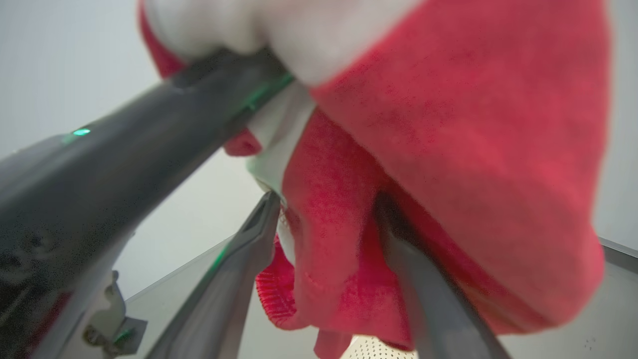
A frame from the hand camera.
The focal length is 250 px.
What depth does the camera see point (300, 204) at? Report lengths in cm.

about 8.0 centimetres

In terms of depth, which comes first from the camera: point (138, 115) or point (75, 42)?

point (138, 115)

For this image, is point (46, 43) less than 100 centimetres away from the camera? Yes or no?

yes

